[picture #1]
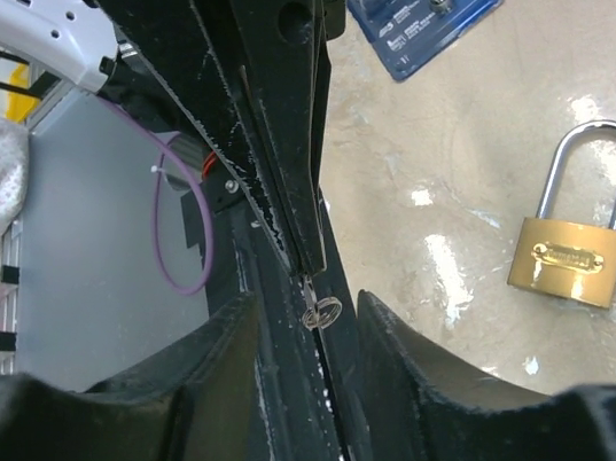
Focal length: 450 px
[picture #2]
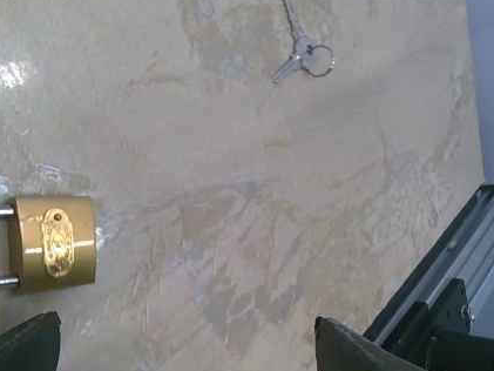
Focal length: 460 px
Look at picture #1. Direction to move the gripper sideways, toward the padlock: right.
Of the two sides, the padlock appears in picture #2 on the left.
